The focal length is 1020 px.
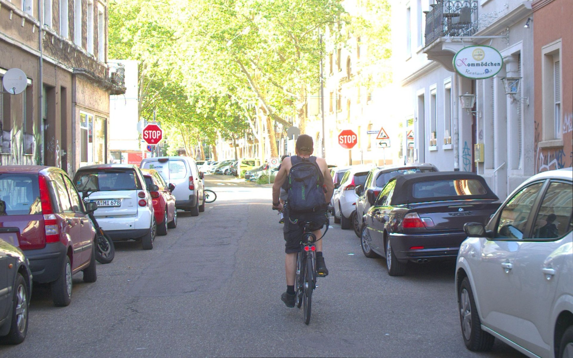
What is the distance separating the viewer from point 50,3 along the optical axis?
29.3 meters

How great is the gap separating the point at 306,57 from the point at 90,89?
1321 inches

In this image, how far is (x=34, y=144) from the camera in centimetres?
2814

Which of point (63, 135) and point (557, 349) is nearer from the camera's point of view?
point (557, 349)

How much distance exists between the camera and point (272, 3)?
62.2 meters

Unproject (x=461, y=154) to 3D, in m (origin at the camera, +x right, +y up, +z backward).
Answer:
(5.20, 0.63, -30.10)

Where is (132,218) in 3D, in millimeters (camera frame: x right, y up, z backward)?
(-2673, -751, -17997)

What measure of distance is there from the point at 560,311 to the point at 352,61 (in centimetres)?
7294

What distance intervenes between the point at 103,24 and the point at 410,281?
89.5 ft

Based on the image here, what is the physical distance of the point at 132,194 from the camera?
18.0 meters

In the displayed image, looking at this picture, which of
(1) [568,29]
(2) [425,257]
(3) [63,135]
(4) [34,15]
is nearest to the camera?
(2) [425,257]

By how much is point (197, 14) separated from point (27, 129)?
41528 millimetres

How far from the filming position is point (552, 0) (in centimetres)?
1993

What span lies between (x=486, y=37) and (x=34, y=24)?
1205 centimetres

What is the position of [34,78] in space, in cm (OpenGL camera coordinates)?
(-595, 230, -2433)

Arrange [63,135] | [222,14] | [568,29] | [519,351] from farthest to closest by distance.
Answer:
[222,14], [63,135], [568,29], [519,351]

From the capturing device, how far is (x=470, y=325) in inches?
344

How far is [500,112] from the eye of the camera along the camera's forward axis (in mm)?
25478

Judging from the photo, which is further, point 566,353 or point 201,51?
point 201,51

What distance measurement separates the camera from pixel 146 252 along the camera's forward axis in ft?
58.1

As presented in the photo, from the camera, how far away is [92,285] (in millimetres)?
13070

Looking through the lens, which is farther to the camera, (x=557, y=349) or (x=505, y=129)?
(x=505, y=129)

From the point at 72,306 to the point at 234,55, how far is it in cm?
5591
